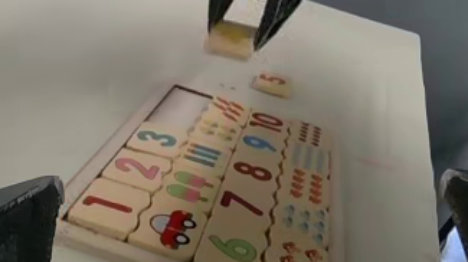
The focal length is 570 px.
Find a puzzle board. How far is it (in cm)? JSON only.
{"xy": [209, 197], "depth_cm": 27.9}
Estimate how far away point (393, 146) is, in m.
0.419
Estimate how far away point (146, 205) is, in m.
0.260
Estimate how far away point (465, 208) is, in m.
0.096
